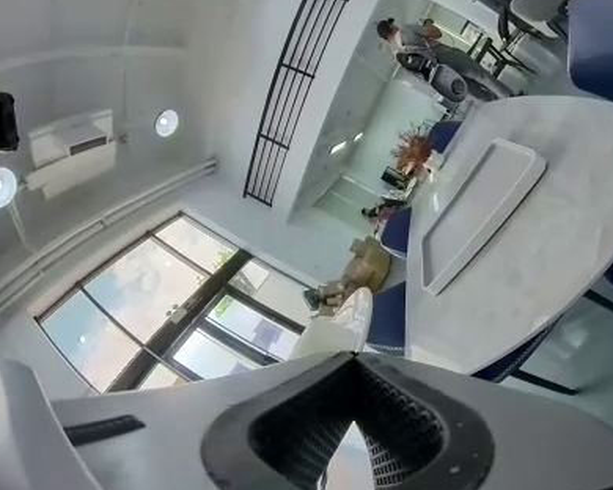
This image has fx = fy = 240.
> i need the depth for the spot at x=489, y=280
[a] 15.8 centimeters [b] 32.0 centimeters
b
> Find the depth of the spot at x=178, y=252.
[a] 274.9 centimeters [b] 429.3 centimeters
b
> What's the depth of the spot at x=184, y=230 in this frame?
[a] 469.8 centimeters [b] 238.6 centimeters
a
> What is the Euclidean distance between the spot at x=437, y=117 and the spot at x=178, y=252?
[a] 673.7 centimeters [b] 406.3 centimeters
a
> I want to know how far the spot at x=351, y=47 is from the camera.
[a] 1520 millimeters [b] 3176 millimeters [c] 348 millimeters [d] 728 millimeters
b
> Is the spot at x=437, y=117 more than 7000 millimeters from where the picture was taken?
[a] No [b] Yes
a
